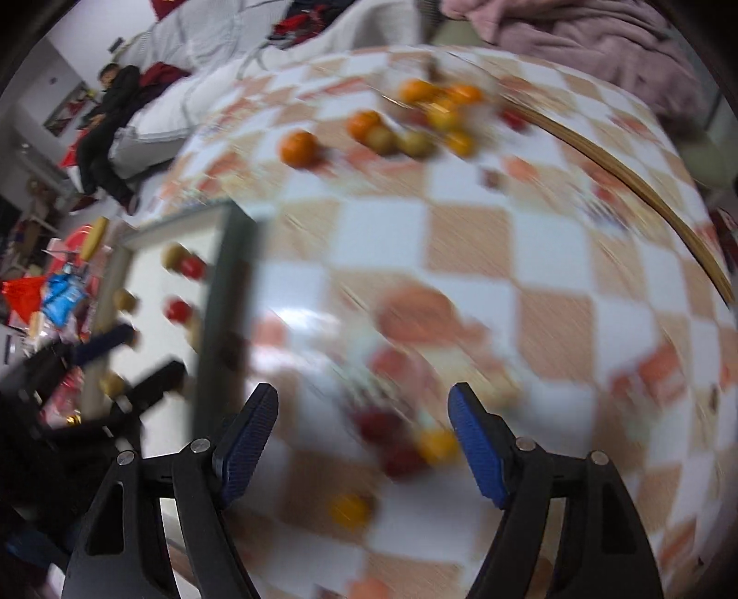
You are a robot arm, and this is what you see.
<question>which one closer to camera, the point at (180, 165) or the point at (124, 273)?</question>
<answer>The point at (124, 273)</answer>
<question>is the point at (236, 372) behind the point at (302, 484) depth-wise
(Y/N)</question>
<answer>Y</answer>
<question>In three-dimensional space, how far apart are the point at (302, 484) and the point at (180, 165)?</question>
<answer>0.445 m</answer>
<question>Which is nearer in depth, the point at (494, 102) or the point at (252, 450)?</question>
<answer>The point at (252, 450)</answer>
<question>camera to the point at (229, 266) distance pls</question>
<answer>0.210 m</answer>
